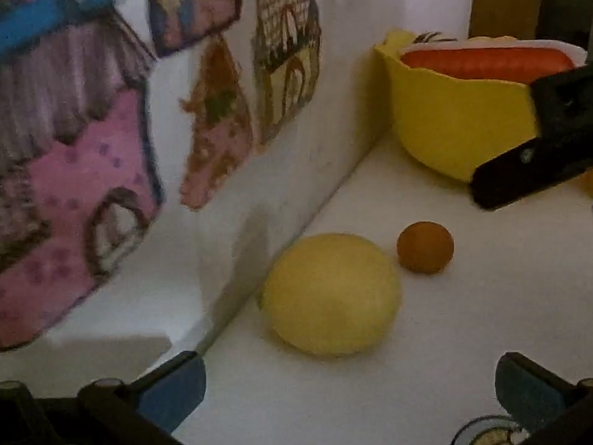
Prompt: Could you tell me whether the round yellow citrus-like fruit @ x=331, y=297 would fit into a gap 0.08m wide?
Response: Yes.

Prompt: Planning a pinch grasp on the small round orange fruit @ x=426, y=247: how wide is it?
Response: Maybe 0.034m.

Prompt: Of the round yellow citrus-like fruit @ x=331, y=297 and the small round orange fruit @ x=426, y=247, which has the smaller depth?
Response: Looks like the round yellow citrus-like fruit.

